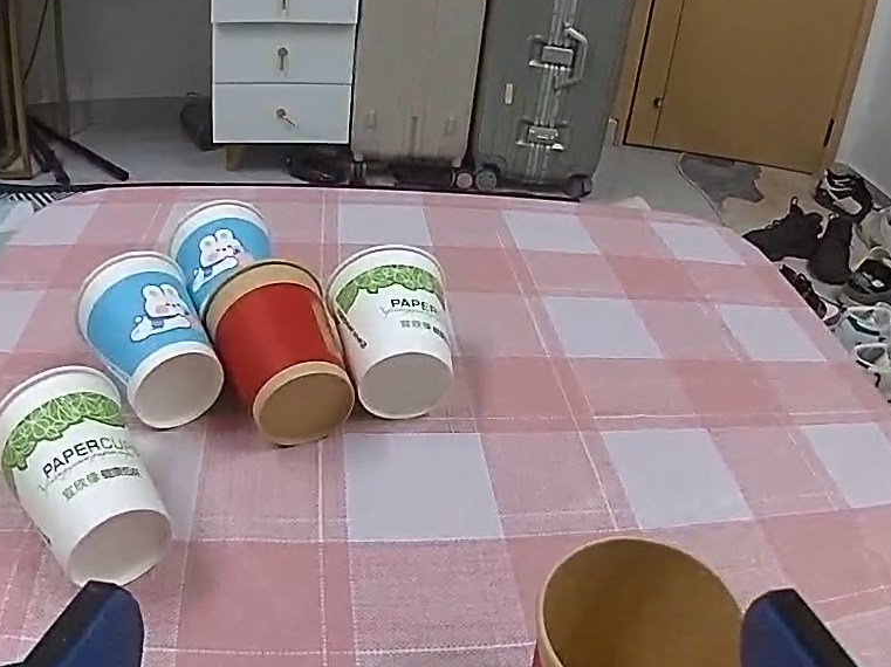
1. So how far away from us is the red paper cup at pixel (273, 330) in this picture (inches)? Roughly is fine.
Approximately 16 inches.
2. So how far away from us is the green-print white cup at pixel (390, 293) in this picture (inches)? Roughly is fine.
Approximately 17 inches.
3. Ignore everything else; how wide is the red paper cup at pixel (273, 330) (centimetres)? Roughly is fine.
Close to 7 centimetres.
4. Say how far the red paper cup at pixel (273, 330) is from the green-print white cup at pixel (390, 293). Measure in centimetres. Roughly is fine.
About 8 centimetres apart.
